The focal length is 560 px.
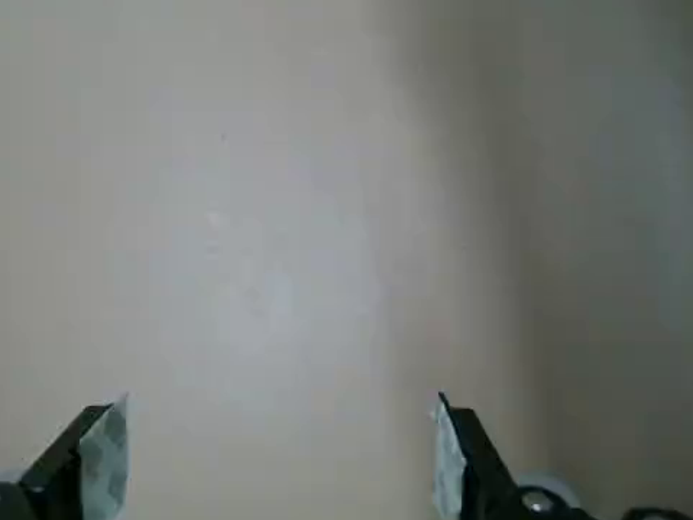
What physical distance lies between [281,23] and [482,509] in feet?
1.516

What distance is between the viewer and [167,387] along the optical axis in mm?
586

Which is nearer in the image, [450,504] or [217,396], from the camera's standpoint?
[450,504]

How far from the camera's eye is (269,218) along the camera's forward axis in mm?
534

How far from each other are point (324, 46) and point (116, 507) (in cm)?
54.5

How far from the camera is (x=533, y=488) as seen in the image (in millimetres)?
104

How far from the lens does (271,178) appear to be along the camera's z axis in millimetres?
523

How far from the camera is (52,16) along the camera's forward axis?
48.4 centimetres

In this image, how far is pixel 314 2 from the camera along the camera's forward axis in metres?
0.479

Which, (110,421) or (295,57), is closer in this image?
(110,421)

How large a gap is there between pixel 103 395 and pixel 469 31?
514 millimetres

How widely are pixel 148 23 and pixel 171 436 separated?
0.421 meters

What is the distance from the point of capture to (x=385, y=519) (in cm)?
62.4

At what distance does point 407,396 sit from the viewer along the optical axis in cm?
58.2

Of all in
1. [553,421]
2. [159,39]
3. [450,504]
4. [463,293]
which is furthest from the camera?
[553,421]

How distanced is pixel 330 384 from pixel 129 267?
0.235 meters

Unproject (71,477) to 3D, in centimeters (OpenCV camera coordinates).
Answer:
(-5.7, 4.5, 11.4)

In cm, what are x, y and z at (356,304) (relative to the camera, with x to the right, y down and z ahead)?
(0.9, 4.3, 55.6)

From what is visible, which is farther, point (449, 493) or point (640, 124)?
point (640, 124)

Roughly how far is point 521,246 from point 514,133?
10.5cm

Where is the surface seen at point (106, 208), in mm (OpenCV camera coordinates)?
(-235, -50, 533)

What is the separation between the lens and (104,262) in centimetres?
54.9

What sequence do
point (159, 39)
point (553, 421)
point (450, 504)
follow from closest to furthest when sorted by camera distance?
point (450, 504) < point (159, 39) < point (553, 421)
